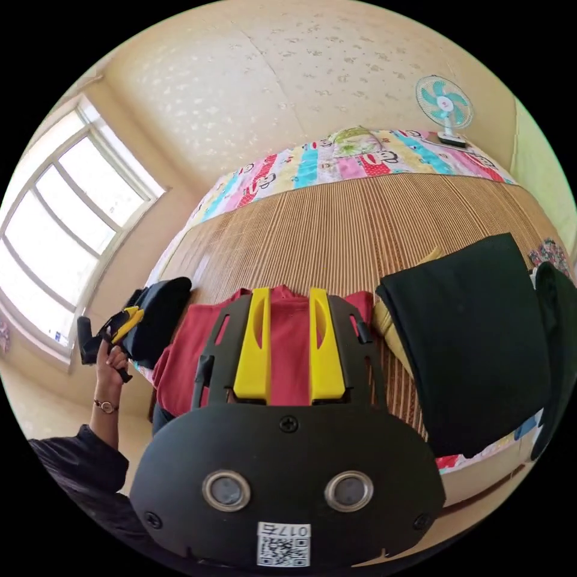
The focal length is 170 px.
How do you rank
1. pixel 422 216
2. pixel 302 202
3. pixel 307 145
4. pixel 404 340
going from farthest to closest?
pixel 307 145 → pixel 302 202 → pixel 422 216 → pixel 404 340

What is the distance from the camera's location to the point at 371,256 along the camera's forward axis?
432 mm

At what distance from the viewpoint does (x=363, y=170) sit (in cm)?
67.6

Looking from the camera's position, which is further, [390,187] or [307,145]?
[307,145]

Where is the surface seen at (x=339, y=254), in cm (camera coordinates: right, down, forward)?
(16.0, -11.5, 48.3)

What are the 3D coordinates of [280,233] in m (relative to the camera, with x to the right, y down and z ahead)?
(-0.018, -0.230, 0.630)

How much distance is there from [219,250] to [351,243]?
575 mm

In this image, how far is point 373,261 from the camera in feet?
1.384

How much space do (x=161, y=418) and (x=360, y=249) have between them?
90.8 centimetres

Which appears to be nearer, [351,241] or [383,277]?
[383,277]

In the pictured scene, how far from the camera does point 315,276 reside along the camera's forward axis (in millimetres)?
472

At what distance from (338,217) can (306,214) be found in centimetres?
13.6

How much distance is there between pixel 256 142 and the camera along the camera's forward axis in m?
1.240

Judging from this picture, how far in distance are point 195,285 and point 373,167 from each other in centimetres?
105.6

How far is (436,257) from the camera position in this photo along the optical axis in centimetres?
27.1

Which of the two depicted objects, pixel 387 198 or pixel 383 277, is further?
pixel 387 198

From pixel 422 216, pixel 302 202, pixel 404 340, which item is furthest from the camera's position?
pixel 302 202

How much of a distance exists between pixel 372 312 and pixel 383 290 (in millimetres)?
65

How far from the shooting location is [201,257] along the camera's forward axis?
787mm

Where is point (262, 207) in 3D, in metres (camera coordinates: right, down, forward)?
(-0.117, -0.439, 0.803)

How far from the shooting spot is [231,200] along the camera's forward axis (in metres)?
1.041

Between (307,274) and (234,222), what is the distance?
23.14 inches

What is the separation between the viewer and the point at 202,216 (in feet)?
3.680
